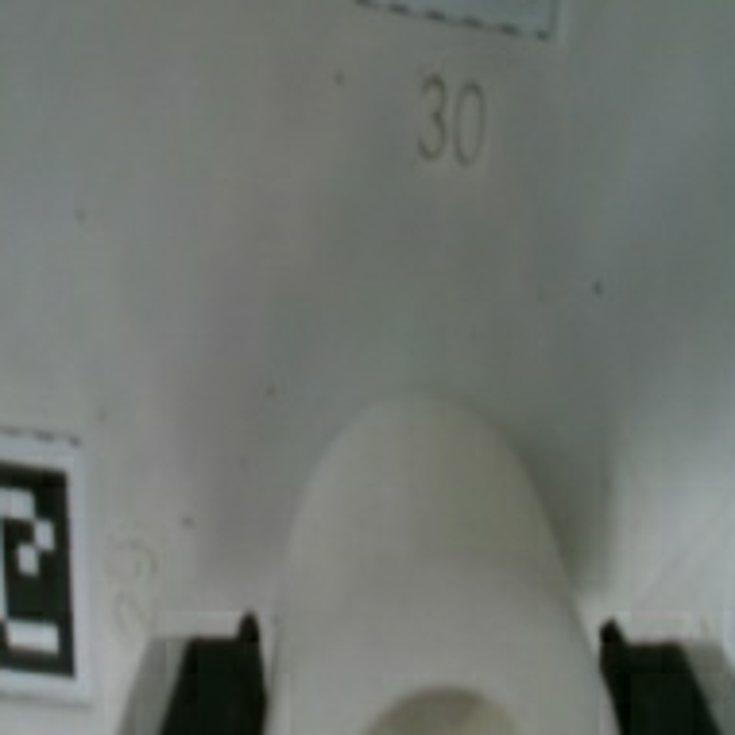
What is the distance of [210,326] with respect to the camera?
0.087 m

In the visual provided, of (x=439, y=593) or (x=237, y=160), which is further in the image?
(x=237, y=160)

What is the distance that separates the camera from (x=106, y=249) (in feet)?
0.279

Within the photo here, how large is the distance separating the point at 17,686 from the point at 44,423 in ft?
0.085

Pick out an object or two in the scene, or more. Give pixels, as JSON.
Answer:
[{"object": "white rounded stub", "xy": [435, 551]}]

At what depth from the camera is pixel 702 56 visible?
0.080m

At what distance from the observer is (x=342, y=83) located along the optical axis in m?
0.081

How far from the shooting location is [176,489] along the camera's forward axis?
91 mm

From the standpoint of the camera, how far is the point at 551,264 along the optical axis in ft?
0.280

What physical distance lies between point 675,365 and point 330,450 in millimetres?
51

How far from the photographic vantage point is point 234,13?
0.080 meters

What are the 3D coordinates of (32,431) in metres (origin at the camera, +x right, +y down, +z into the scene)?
(-0.048, 0.005, 0.090)

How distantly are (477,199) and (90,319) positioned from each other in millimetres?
55

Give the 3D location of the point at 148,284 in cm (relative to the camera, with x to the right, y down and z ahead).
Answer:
(-3.0, -0.6, 8.6)

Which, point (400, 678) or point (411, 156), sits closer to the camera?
point (400, 678)

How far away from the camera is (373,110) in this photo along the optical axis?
82mm

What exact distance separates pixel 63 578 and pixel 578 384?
78mm
